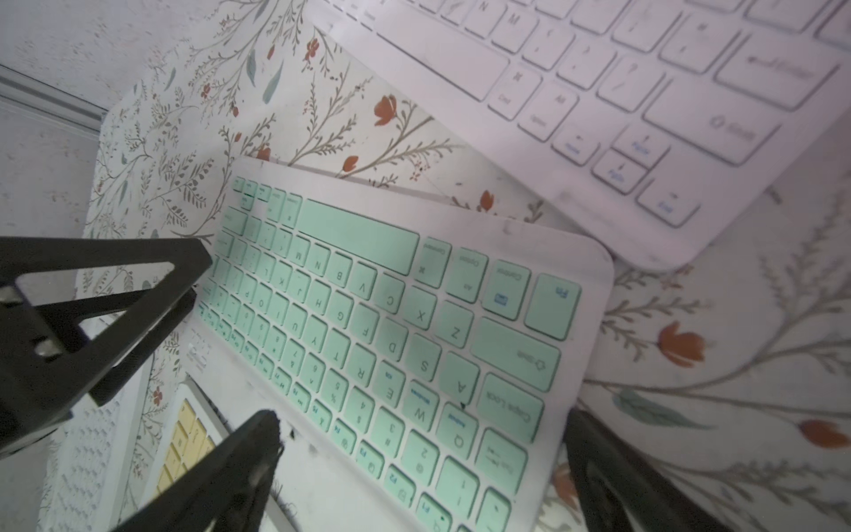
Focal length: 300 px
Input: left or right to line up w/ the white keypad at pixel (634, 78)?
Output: Right.
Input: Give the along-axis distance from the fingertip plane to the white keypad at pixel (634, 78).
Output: About 56 mm.
